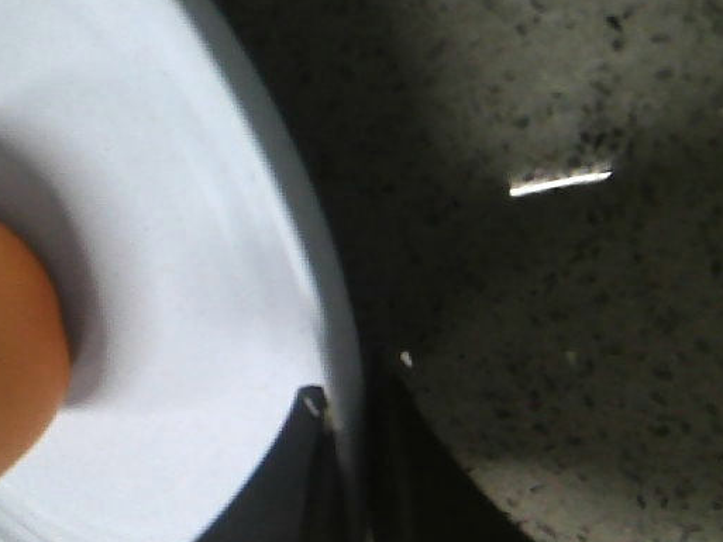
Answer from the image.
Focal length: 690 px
Q1. distance pixel column 529, row 182 and pixel column 195, row 362
I need it in centimetres.
A1. 8.2

Q2. Checking: how far is pixel column 426, row 75 from my camera right now, in centimetres?
A2. 11.5

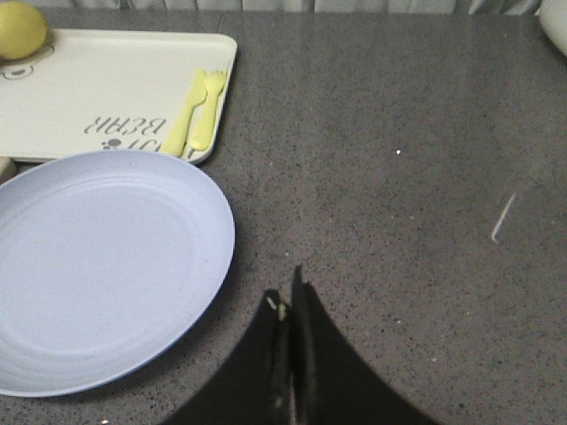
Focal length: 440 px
Q3. distance pixel column 135, row 343 and pixel column 510, row 121
I need it in centimetres.
A3. 44.1

Q4. Checking: how far is pixel column 459, row 307 from my camera right now, in centimetres?
A4. 33.3

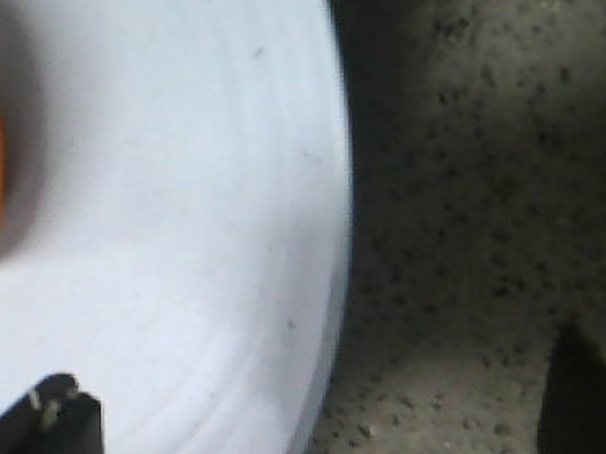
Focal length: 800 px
Q5. distance pixel column 225, row 308 and pixel column 277, row 204
I need it in centimetres.
A5. 2.8

Q6. Checking: how far is pixel column 520, row 441 from my camera right now, in centimetres?
A6. 15.4

